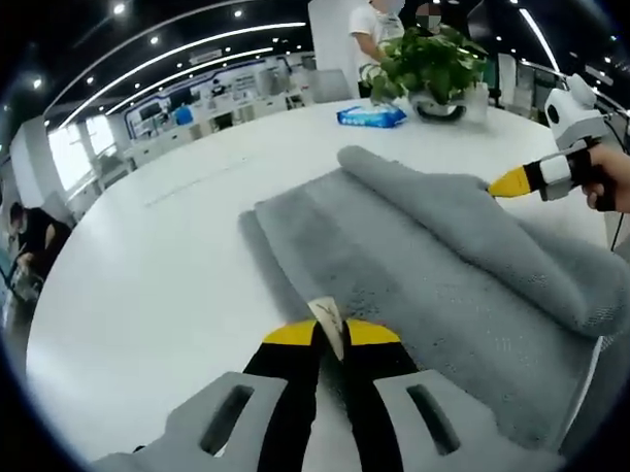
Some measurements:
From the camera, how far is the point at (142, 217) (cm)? 31.2 cm.
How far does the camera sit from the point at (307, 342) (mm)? 88 mm.
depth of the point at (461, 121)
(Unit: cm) 50.1 cm.
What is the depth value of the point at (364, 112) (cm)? 49.3 cm.
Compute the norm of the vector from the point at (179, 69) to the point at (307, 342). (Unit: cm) 631.5 cm.
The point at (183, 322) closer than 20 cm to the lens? Yes.
